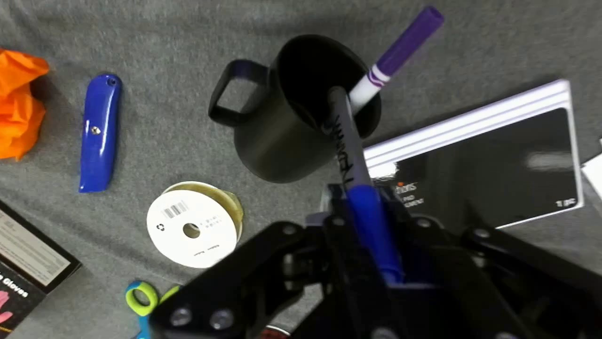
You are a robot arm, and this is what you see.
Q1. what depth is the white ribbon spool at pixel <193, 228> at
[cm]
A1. About 39.2 centimeters

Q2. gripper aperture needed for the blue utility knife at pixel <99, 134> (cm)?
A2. About 3.3 centimeters

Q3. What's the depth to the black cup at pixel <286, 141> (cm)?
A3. About 21.6 centimeters

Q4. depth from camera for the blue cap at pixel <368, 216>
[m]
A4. About 0.143 meters

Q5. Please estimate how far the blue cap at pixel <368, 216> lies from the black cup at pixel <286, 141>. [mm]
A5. About 90 millimeters

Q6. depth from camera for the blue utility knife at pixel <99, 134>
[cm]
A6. About 34.6 centimeters

